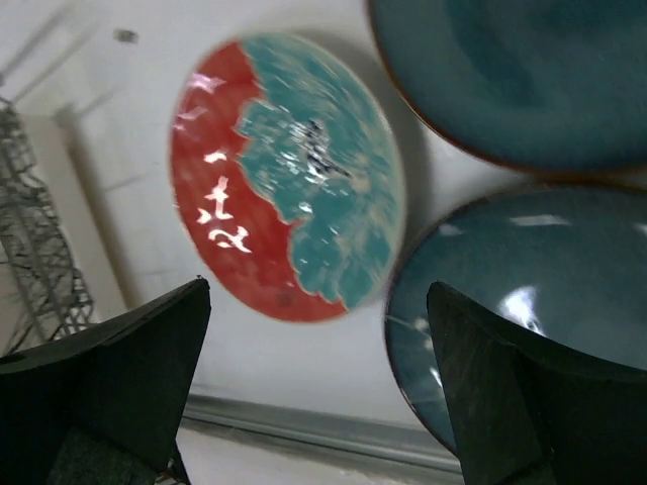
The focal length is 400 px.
In this image, how far are the gripper's fingertips from the plate at pixel (286, 169)? -> About 17.1 cm straight-line.
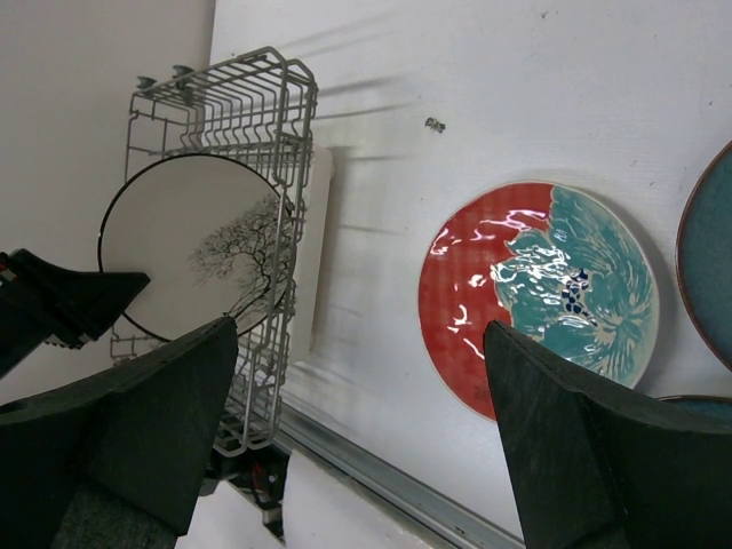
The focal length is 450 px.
In this image, how far are the gripper's fingertips from the plate at pixel (534, 256)? -> About 29.0 cm straight-line.
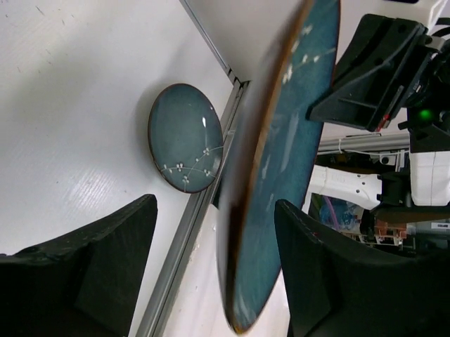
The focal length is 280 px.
In this image, how far are the gripper's fingertips from the dark teal plate at pixel (185, 130)? -> About 41.9 cm straight-line.
